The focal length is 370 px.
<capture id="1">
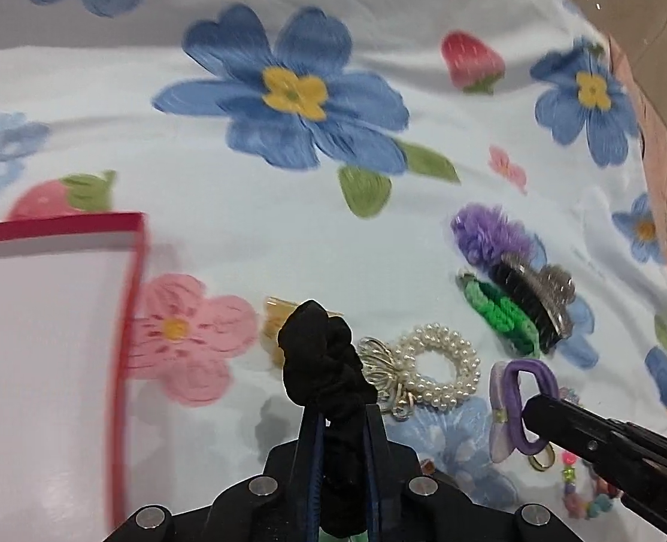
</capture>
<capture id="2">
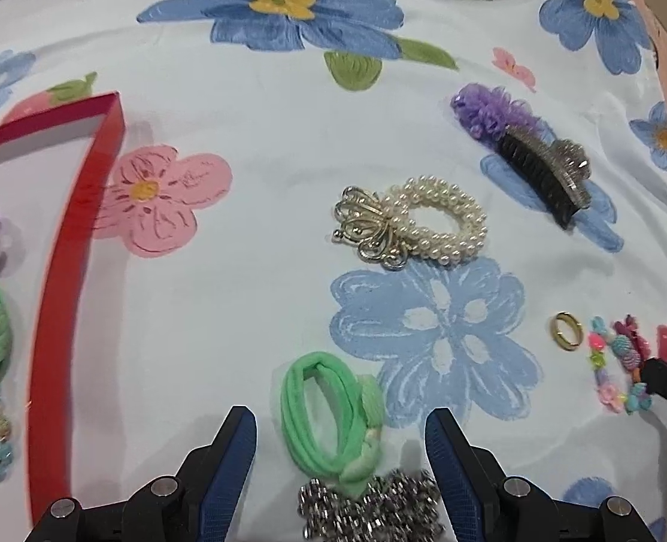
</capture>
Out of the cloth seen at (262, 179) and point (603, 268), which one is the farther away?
point (603, 268)
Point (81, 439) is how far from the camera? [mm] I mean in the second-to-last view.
roughly 133 mm
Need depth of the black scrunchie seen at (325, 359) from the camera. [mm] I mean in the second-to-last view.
roughly 125 mm
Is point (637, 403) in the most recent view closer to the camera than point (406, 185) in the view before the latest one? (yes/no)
yes
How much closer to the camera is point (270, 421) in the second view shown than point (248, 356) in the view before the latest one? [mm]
65 mm
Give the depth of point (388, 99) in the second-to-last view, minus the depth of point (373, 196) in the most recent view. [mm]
230 mm
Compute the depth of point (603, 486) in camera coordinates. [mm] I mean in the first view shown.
roughly 192 mm
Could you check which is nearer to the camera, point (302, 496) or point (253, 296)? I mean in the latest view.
point (302, 496)
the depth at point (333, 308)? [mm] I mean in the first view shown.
roughly 227 mm
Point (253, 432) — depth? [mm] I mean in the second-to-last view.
roughly 165 mm
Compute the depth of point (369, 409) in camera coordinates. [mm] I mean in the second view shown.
roughly 130 mm
